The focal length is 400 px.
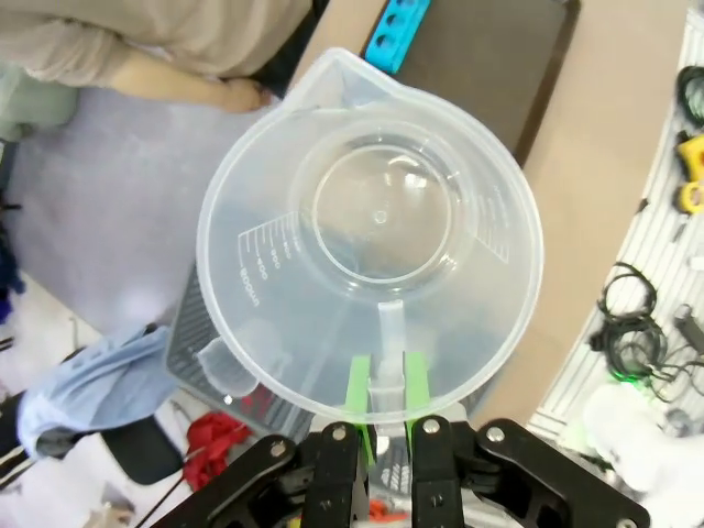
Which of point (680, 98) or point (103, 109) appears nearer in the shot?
point (680, 98)

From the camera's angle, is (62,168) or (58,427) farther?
(62,168)

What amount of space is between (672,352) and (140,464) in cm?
196.0

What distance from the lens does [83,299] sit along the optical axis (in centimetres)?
188.1

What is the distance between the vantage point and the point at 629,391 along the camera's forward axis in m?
0.65

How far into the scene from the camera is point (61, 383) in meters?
1.12

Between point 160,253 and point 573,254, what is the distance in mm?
1707

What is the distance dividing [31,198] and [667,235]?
2.93 meters

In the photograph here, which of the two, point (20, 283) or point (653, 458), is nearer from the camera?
point (653, 458)

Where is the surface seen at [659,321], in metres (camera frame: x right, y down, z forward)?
(0.651, 0.110, 0.675)

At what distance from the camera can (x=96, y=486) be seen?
85.43 inches

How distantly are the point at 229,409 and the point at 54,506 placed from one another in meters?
3.76

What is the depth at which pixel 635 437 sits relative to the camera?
1.779 feet

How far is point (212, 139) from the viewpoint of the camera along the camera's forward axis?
5.192ft

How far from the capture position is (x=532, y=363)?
0.61 metres

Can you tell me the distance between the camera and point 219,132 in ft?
5.16

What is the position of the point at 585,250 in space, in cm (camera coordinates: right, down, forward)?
(36.6, -3.2, 56.2)
